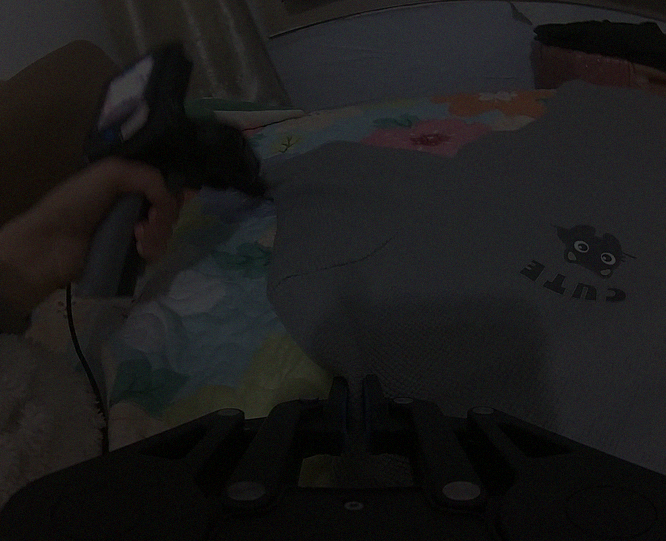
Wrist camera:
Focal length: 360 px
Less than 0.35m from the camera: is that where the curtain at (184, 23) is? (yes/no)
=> no
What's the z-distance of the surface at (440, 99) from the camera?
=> roughly 0.501m
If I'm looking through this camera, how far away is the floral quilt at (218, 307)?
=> roughly 0.245m
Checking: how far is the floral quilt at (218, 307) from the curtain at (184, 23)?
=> roughly 0.821m
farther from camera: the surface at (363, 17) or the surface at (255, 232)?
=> the surface at (363, 17)
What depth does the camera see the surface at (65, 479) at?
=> roughly 0.047m
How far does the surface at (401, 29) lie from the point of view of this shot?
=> roughly 0.746m
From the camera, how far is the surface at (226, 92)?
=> roughly 0.805m
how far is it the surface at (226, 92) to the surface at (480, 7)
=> roughly 0.658m
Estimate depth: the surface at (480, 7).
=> roughly 0.648m
